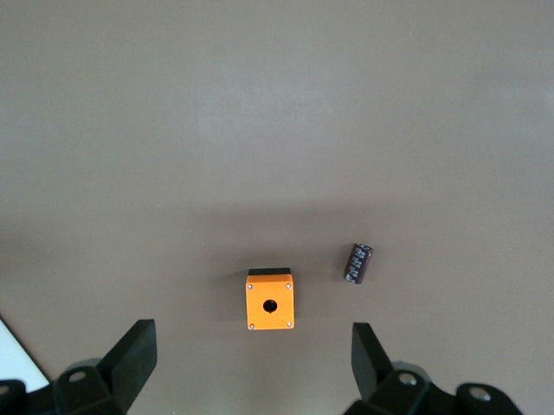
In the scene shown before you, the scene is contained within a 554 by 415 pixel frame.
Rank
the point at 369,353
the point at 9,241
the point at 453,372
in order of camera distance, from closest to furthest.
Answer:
1. the point at 369,353
2. the point at 9,241
3. the point at 453,372

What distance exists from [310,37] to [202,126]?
212mm

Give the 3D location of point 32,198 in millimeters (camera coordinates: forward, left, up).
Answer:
(535, 398, 17)

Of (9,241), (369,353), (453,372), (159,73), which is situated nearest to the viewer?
(369,353)

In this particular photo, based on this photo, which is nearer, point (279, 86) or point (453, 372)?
point (279, 86)

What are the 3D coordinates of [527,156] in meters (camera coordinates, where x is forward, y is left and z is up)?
(0.542, -0.406, 0.085)

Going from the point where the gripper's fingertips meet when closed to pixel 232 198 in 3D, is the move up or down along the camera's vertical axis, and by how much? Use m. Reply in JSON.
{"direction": "up", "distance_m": 0.077}

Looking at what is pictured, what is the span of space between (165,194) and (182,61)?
20.7 cm

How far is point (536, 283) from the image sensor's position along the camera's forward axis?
22.93 inches

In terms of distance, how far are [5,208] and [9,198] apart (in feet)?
0.061

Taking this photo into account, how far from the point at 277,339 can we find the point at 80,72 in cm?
53.8

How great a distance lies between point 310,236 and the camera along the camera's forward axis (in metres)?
0.558

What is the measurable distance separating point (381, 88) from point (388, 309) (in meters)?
0.371

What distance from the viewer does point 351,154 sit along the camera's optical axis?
535 millimetres

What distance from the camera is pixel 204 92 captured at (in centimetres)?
51.4

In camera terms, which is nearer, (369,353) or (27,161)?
(369,353)

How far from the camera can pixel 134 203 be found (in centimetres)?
54.1

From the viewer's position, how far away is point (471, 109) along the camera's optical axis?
1.730ft

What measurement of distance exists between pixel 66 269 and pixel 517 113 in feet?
2.563

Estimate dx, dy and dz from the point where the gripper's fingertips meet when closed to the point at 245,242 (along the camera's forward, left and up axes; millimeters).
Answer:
(394, 45, 4)

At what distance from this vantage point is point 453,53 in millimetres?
511

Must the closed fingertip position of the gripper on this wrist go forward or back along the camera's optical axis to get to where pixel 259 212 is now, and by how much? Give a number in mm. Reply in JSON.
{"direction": "forward", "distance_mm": 385}

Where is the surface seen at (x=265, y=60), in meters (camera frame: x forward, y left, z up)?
(0.508, 0.021, 0.225)

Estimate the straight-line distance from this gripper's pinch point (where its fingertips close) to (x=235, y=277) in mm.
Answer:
413

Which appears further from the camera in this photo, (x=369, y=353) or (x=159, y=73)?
(x=159, y=73)

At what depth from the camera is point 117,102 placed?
513mm

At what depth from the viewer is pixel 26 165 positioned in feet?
1.726
